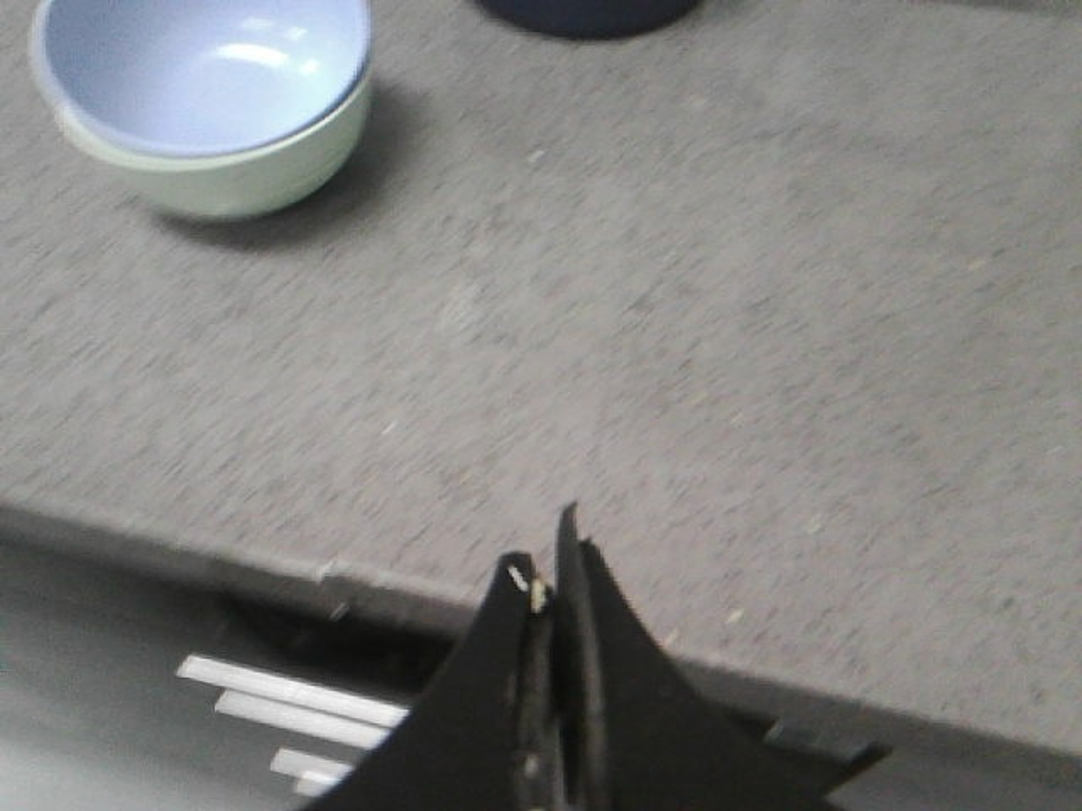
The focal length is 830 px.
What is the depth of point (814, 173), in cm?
40.9
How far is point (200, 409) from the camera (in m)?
0.33
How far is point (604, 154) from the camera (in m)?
0.42
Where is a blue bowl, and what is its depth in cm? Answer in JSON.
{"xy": [166, 76], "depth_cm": 40.6}
